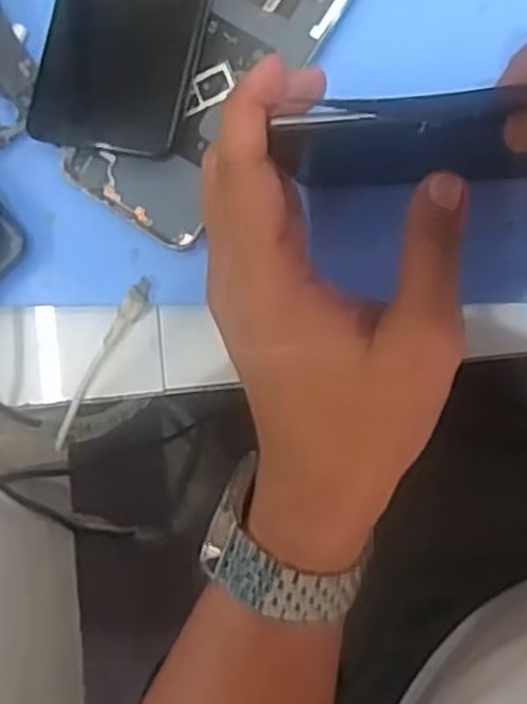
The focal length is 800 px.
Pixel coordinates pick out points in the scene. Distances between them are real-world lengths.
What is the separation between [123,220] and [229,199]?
107mm

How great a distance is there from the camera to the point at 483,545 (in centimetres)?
49.6

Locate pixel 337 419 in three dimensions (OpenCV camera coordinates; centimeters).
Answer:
(2.6, 2.1, 26.9)

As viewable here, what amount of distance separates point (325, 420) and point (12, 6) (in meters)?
0.257

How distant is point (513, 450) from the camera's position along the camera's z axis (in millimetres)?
502

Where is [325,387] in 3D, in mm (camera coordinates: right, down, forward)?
(21, 11, 264)

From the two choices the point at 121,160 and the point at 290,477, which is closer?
the point at 290,477

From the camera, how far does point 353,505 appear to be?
0.287 m

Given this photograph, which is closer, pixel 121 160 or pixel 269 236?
pixel 269 236

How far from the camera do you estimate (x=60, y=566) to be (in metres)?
0.488

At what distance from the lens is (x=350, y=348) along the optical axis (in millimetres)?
262

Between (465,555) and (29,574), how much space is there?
25.0cm

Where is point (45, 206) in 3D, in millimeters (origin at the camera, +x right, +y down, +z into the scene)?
(-97, -68, 376)

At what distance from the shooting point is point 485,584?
1.613 feet

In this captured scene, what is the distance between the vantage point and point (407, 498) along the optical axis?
0.515m

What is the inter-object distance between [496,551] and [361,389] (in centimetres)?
27.7

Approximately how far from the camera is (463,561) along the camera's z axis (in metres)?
0.498

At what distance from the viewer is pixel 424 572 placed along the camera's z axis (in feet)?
1.651

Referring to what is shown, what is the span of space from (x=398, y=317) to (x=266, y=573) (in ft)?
0.344

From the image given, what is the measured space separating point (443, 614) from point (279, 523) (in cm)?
24.7
